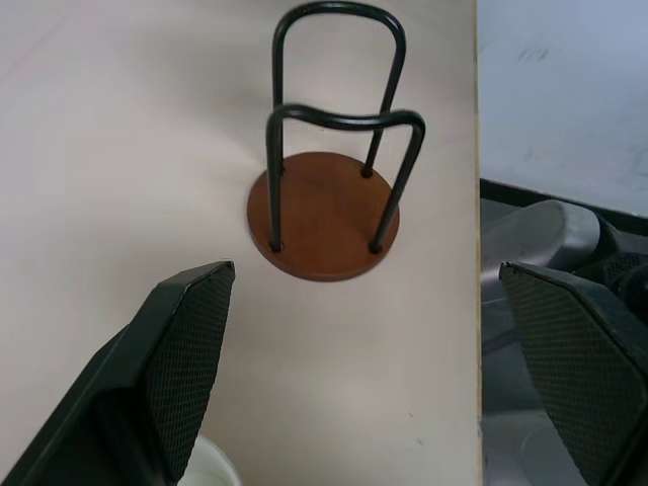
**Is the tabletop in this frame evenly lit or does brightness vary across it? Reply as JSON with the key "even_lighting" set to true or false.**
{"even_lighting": false}

**Tell me the distance from the viewpoint to the spot at [398, 446]. (Unit: cm) Just the number.**
21.1

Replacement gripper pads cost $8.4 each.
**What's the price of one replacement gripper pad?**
One replacement gripper pad costs $8.4.

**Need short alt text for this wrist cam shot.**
Gripper over table with wood-and-metal holder

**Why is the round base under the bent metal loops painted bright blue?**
The round base isn't blue, it's brown.

**Which is the far one, the holder at [324, 214] or the spot at [205, 337]?**
holder at [324, 214]

